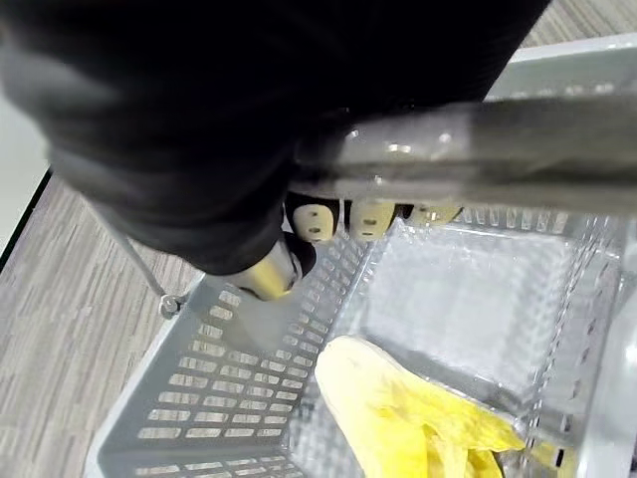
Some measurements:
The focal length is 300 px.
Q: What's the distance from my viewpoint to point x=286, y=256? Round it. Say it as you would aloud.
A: Ten centimetres.
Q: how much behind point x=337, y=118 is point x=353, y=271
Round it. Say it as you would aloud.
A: Twenty-nine centimetres.
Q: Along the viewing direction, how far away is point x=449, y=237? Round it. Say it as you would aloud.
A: Thirty-four centimetres.
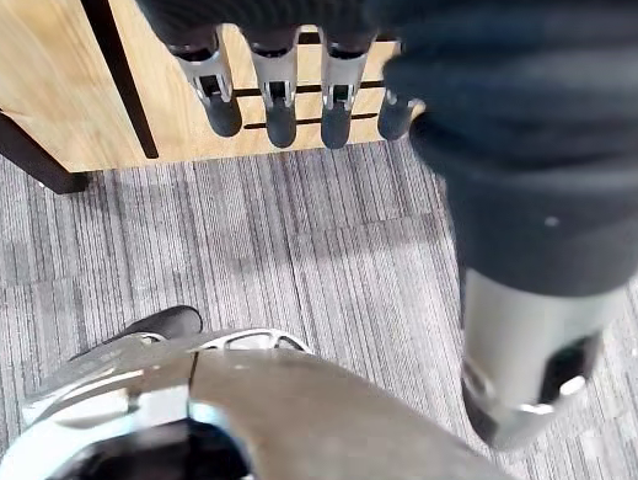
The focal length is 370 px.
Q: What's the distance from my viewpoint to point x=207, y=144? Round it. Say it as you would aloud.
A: Forty-nine centimetres.
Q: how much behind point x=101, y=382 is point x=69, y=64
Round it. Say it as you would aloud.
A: Seventeen centimetres.
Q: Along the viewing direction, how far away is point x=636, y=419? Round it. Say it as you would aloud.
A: Sixty-six centimetres.
